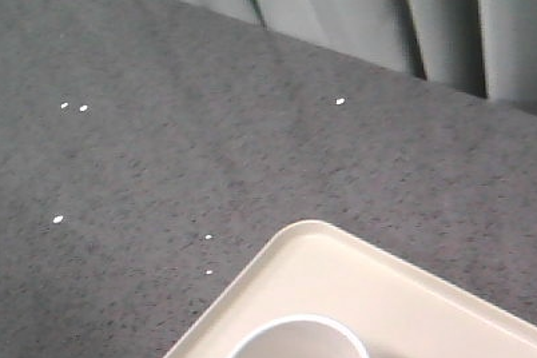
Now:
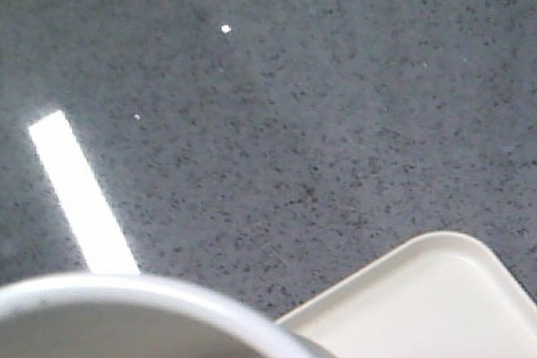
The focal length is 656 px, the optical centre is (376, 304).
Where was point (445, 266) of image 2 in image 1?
[304, 245]
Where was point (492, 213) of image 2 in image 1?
[322, 206]
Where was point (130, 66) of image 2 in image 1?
[23, 205]
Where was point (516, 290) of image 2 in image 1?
[352, 239]
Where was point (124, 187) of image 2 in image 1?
[52, 282]
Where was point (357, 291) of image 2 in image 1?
[251, 281]
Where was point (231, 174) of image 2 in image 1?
[132, 245]
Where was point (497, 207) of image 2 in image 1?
[324, 202]
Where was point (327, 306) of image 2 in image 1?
[234, 296]
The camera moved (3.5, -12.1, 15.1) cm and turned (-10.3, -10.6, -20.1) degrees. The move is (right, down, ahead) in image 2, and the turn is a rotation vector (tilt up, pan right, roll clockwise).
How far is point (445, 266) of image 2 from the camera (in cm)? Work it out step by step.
Same point in image 1: (304, 245)
Lens distortion: small
Corrected for the turn = (304, 245) rotated by (10.3, 10.6, 20.1) degrees = (470, 124)
Disparity in y = 124 - 266 = -142 px
Pixels from centre = 124 - 304 = -180 px
Depth = (focal length * move down - pixels from centre * move ahead) / disparity = (656 * (-12.1) - (-180) * 15.1) / (-142) = (-7937.6 - (-2718)) / (-142) = -5219.6 / (-142) = 36.8 cm
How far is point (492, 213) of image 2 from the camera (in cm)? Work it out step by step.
Same point in image 1: (322, 206)
Lens distortion: small
Corrected for the turn = (322, 206) rotated by (10.3, 10.6, 20.1) degrees = (502, 90)
Disparity in y = 90 - 213 = -123 px
Pixels from centre = 90 - 304 = -214 px
Depth = (focal length * move down - pixels from centre * move ahead) / disparity = (656 * (-12.1) - (-214) * 15.1) / (-123) = (-7937.6 - (-3231.4)) / (-123) = -4706.2 / (-123) = 38.3 cm
